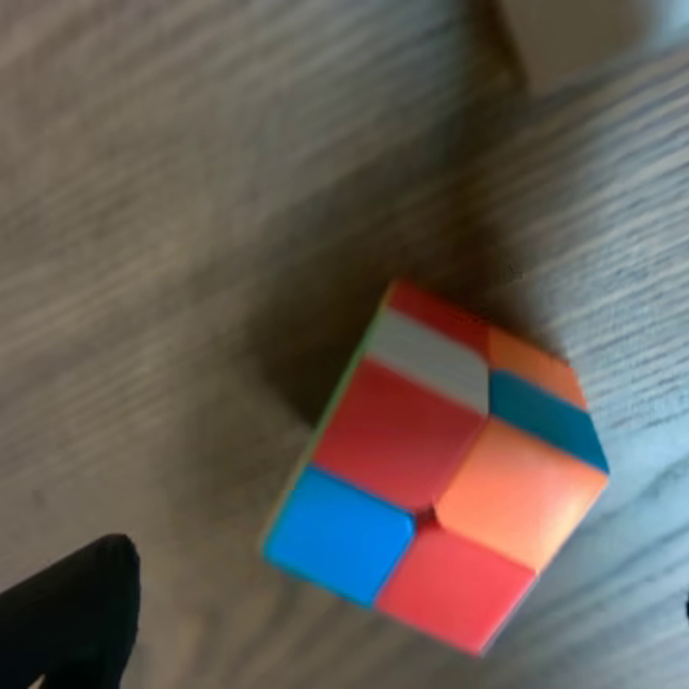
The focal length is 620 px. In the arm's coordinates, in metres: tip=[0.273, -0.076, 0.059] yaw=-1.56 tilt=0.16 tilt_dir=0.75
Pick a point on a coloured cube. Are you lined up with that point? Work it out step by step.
Coloured cube: at (441, 496)
Spot straight below the gripper: (425, 498)
Offset right in the image ~ 0.003 m
Offset up in the image ~ 0.001 m
Image right, in the arm's axes = (cos(yaw), sin(yaw)) = (cos(-1.56), sin(-1.56)) = (0.011, -1.000)
Image up, in the arm's axes = (-sin(yaw), cos(yaw)) = (1.000, 0.011)
Move = offset right * image right + offset up * image up = 0.003 * (0.011, -1.000) + 0.001 * (1.000, 0.011) = (0.001, -0.003) m
New position = tip + move = (0.273, -0.076) + (0.001, -0.003) = (0.274, -0.079) m
Length of the move = sqrt(0.001**2 + (-0.003)**2) = 0.003 m
Lined up (within 0.02 m)? 0.003 < 0.02, so yes
